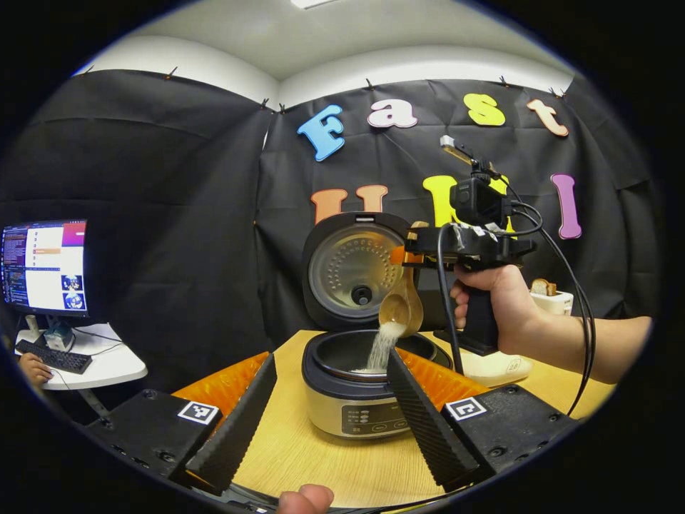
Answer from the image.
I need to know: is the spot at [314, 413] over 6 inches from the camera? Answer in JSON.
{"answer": true}
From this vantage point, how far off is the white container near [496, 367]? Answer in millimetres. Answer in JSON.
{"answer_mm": 375}
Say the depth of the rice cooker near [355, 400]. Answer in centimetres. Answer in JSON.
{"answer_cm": 19.7}
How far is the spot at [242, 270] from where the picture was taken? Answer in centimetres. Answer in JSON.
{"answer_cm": 87.8}
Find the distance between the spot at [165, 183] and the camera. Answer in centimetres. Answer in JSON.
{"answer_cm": 62.6}
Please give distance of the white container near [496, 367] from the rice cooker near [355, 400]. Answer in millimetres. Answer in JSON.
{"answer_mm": 405}
